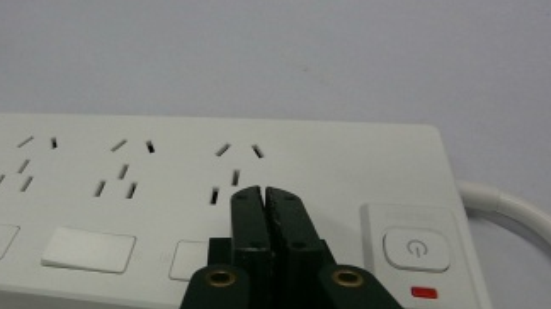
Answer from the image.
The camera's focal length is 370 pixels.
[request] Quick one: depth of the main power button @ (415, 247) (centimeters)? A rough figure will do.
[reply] 11 centimeters
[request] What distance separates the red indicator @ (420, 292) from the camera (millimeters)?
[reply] 100 millimeters
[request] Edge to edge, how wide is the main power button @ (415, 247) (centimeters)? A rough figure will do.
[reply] 2 centimeters
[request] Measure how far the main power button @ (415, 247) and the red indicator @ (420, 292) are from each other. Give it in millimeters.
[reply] 15 millimeters
